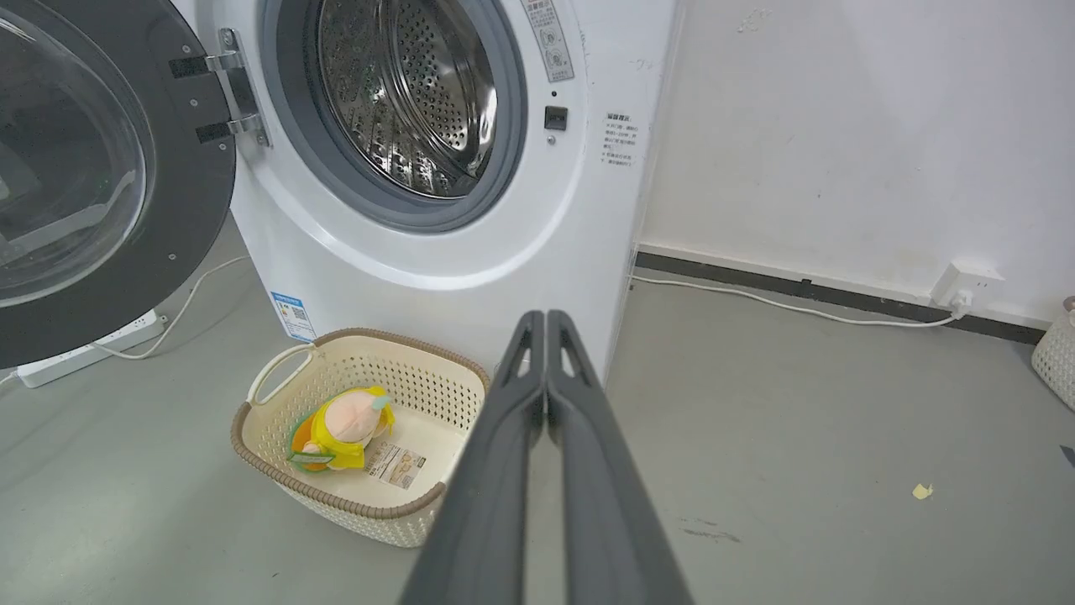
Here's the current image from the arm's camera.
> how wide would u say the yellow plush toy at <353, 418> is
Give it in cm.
About 9.6 centimetres across.
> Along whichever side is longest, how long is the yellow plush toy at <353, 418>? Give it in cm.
14.9 centimetres, roughly.
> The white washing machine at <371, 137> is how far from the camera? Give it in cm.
It's 57.8 centimetres away.
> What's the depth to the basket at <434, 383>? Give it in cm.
Around 63.6 centimetres.
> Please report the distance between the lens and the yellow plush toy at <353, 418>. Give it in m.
The camera is 0.525 metres from the yellow plush toy at <353, 418>.
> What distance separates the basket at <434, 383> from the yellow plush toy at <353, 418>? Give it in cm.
Somewhere around 13.7 centimetres.
